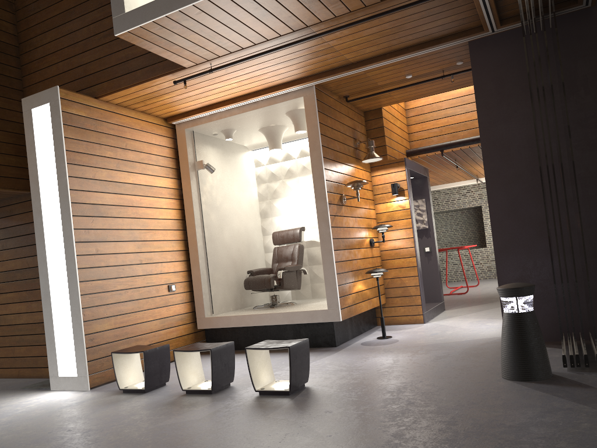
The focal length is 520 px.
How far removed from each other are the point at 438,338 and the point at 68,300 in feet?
13.2

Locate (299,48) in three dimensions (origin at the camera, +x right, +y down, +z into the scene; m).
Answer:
(0.01, -1.92, 4.93)

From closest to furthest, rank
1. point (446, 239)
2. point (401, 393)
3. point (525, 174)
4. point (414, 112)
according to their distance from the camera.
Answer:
point (401, 393) → point (525, 174) → point (414, 112) → point (446, 239)

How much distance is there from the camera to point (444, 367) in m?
4.40

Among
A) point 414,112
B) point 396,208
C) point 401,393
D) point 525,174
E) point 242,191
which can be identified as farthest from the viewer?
point 414,112

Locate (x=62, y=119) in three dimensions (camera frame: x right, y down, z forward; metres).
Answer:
(-2.39, -1.31, 5.23)

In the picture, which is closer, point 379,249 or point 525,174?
point 525,174

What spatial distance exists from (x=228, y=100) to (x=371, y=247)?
2672 millimetres

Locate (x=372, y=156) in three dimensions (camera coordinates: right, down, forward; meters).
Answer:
(0.97, -1.21, 6.73)

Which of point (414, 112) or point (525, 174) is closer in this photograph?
point (525, 174)

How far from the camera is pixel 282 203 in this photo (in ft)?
26.2

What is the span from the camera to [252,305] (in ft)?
25.1

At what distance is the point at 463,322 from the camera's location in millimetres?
6846

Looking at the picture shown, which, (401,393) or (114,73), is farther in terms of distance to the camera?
(114,73)

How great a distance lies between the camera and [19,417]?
436cm

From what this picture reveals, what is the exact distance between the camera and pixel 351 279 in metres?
6.23

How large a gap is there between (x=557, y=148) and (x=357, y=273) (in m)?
2.82

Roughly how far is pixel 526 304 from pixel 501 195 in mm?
1704

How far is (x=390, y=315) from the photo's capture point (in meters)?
7.32

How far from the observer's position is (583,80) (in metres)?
4.79

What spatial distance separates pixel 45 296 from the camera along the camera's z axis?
5.39 m

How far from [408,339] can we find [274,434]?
10.5 ft

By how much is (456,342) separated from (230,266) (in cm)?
326
